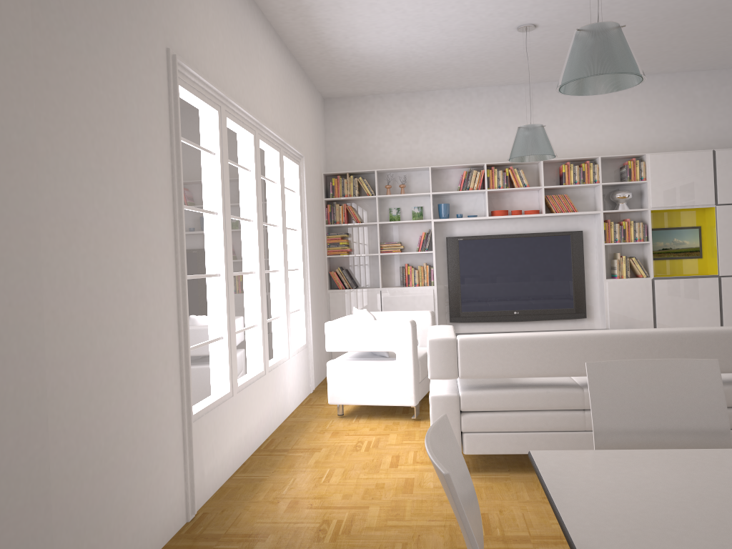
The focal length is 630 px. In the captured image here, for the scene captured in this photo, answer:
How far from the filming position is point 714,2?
220 inches

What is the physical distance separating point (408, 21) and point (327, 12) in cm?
77

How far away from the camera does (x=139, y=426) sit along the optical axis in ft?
9.51

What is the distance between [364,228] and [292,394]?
2.90m

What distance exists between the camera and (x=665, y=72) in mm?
7740

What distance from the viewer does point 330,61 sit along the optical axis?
6.77 meters

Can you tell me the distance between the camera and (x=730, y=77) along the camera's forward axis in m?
7.70

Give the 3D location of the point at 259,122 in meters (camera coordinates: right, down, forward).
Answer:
(-0.84, -1.10, 5.01)

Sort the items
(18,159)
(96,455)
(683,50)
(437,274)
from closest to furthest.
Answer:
(18,159), (96,455), (683,50), (437,274)

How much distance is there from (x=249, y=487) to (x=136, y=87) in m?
2.40

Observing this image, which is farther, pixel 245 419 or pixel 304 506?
pixel 245 419

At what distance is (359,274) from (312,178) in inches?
59.4

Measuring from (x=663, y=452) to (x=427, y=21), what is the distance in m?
4.72

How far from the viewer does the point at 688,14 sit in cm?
586

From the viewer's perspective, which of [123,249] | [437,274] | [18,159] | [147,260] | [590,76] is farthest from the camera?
[437,274]

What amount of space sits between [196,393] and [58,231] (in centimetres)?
163

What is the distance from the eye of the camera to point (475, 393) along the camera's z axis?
3918 millimetres

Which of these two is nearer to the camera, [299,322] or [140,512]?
[140,512]

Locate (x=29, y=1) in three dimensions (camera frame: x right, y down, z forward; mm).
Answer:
(-1029, -796, 1940)

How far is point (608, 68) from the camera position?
10.7ft

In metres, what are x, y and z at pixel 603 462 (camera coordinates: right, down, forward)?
(0.70, 0.59, 1.86)

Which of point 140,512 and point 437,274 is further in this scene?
point 437,274

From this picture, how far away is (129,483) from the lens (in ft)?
9.12
